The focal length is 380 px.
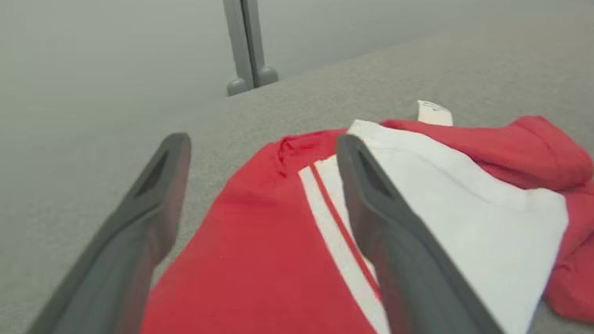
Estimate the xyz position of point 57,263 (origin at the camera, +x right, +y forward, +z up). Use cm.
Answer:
(-15.4, 24.4, -6.3)

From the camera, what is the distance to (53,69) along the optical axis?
1.817 ft

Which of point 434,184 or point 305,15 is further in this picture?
point 305,15

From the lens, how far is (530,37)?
0.439 metres

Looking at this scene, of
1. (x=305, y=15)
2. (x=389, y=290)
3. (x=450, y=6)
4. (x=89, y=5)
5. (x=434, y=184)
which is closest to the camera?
(x=389, y=290)

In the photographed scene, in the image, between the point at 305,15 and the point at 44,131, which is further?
the point at 305,15

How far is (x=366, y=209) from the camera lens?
84 millimetres

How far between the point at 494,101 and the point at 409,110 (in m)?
0.074

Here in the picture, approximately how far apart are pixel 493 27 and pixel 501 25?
0.45 inches

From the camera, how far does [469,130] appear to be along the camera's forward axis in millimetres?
256

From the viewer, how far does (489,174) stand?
23.6 cm

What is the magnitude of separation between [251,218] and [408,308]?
0.181m

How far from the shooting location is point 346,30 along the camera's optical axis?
757 millimetres

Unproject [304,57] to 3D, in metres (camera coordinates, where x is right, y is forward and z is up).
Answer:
(0.016, 0.750, 0.221)

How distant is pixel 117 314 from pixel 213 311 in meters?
0.144

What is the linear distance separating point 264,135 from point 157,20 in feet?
1.238

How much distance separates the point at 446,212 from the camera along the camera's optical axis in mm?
227

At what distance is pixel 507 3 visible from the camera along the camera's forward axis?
0.899 m

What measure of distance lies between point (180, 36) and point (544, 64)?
1.679 ft

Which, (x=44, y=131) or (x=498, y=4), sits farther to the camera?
(x=498, y=4)

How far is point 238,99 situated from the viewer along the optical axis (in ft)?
1.334

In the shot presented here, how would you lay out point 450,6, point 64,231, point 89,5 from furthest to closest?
1. point 450,6
2. point 89,5
3. point 64,231

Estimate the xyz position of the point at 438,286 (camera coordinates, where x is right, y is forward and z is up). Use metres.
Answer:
(0.023, 0.067, -0.020)
